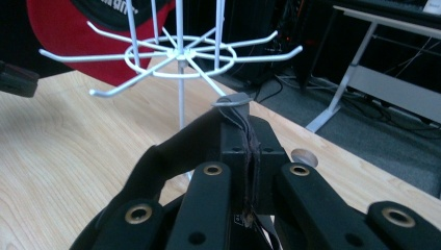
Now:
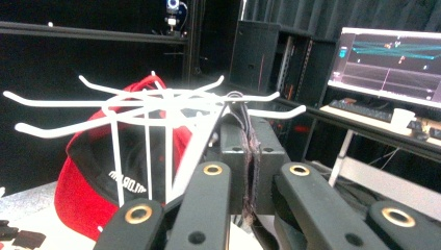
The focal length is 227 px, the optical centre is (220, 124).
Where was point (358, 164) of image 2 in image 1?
[371, 72]
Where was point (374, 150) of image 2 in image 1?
[391, 58]
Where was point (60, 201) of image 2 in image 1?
[39, 21]
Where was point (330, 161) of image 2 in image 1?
[338, 77]
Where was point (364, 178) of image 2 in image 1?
[374, 87]
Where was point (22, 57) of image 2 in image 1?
out of view
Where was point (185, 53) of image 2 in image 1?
out of view
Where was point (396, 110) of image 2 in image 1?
out of view
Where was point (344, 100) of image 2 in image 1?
out of view
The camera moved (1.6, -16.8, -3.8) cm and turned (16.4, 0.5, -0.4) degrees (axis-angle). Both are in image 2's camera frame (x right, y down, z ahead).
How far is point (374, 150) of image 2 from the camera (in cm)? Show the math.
Match in image 1: (391, 58)
Lens distortion: small
Without the rotation = (391, 58) rotated by (-16.4, -0.5, 0.4) degrees = (382, 126)
Disparity in y = 126 - 150 = -24 px
Pixels from centre = 126 - 124 = 2 px
Depth = (focal length × move down - pixels from centre × move ahead) / disparity = (227 × (-16.8) - 2 × (-3.8)) / (-24) = (-3813.6 - (-7.6)) / (-24) = -3806 / (-24) = 158.6 cm
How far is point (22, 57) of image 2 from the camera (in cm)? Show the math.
Match in image 1: out of view, so can't triangulate
Depth ≈ 102.4 cm
